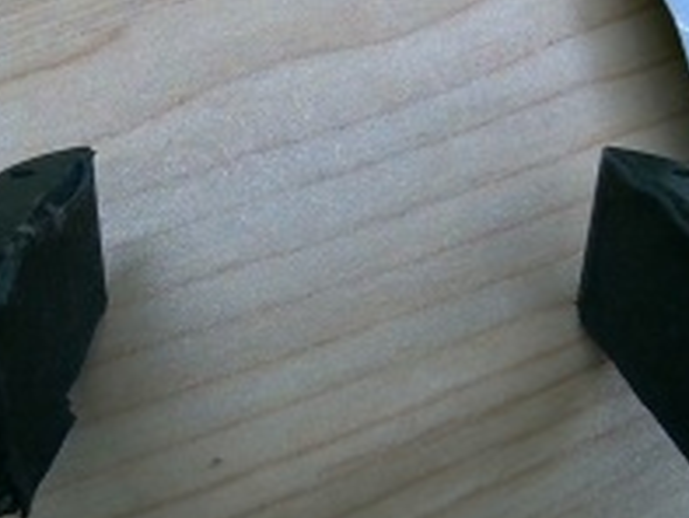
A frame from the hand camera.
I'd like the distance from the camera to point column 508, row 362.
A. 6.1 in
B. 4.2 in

B

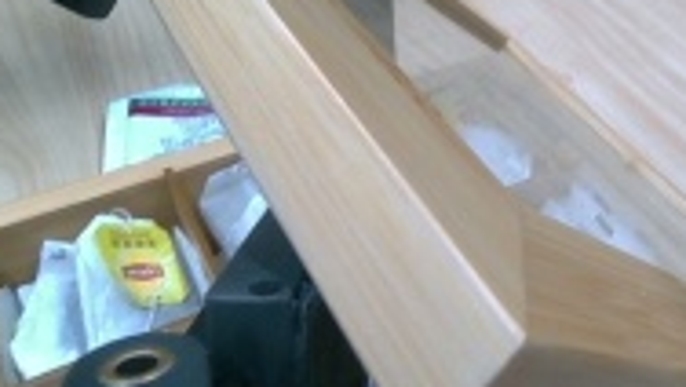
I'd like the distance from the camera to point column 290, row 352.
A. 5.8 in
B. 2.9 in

B

